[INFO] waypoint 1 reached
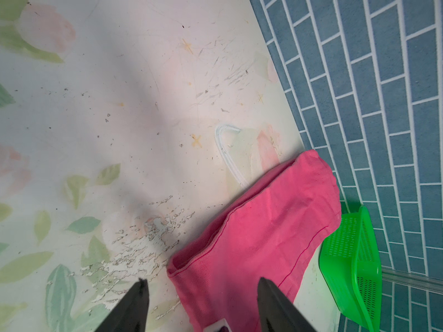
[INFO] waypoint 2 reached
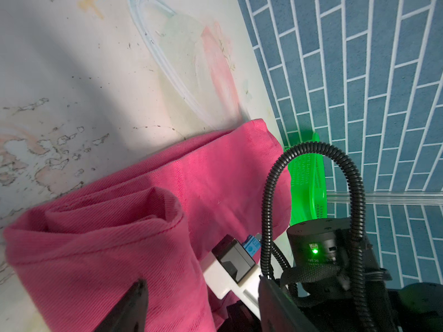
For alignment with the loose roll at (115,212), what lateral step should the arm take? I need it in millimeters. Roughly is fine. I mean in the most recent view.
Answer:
Left 66 mm
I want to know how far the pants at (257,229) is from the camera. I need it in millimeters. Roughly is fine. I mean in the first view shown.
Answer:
349 mm
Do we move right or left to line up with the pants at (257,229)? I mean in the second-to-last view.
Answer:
Right
